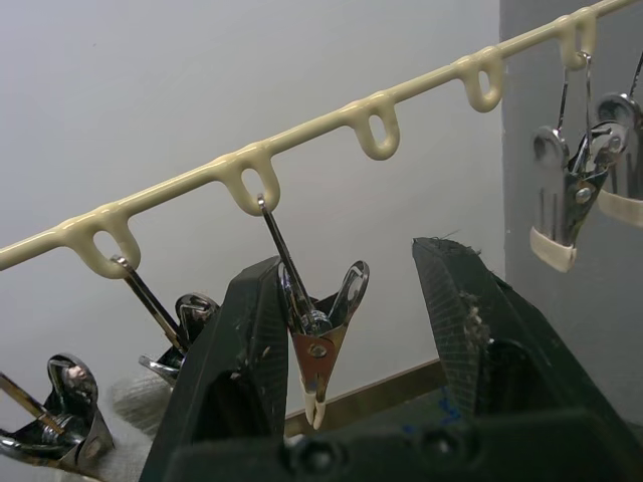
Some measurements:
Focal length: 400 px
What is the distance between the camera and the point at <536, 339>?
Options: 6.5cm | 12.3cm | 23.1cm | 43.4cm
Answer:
6.5cm
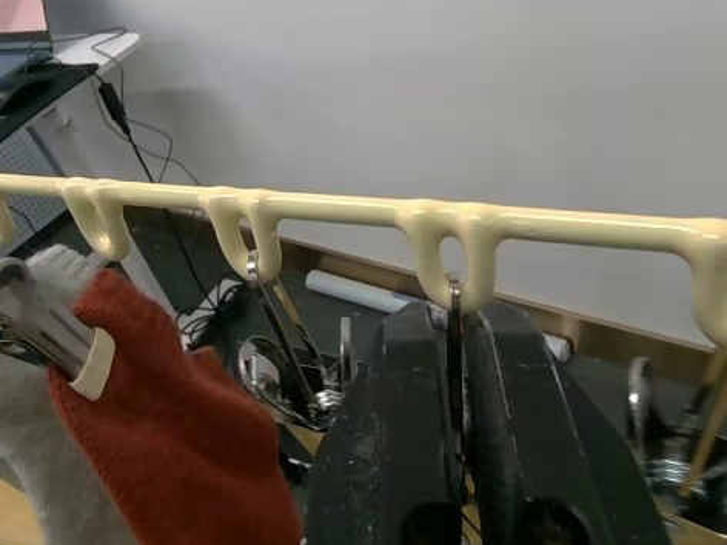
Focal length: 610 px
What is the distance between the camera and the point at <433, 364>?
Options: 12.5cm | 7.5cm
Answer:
7.5cm
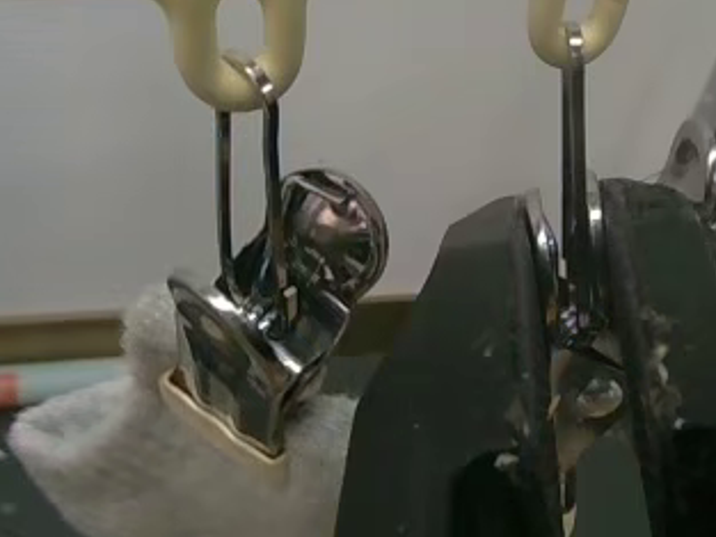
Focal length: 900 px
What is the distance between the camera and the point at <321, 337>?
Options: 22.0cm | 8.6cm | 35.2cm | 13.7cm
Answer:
13.7cm
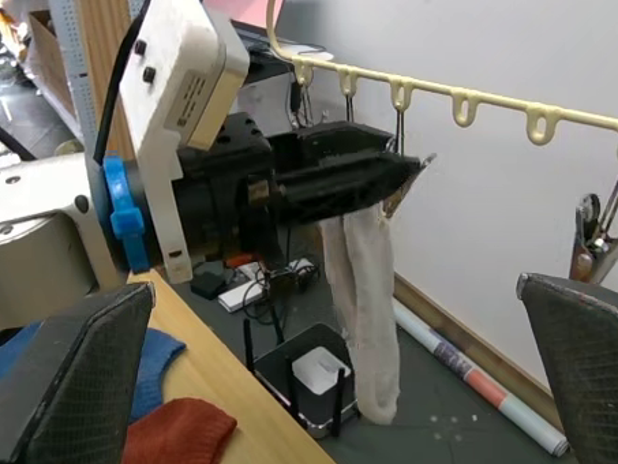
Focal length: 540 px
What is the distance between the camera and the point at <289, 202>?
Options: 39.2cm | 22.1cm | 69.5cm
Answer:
22.1cm
